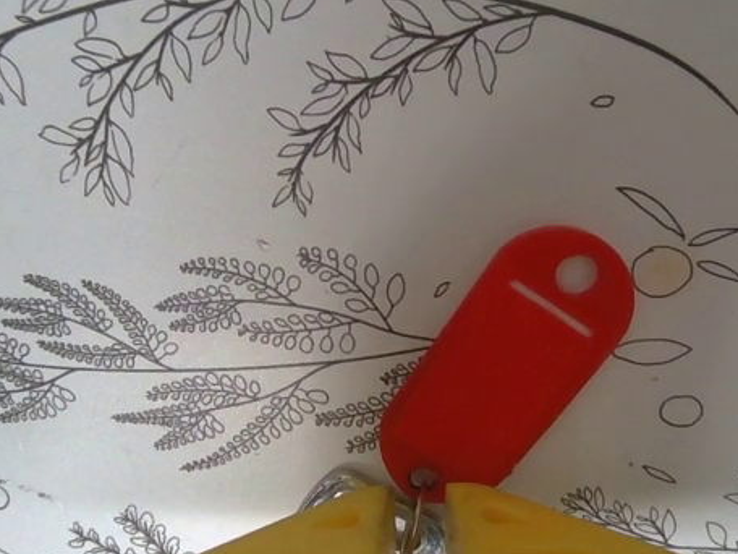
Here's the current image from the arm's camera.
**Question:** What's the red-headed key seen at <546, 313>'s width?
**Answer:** 2.2 centimeters

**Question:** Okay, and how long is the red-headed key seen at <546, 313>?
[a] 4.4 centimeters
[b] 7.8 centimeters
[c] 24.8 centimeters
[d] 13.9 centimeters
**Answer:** [a] 4.4 centimeters

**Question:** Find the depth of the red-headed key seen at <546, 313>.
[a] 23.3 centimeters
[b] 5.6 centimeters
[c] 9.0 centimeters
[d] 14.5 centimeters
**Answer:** [c] 9.0 centimeters

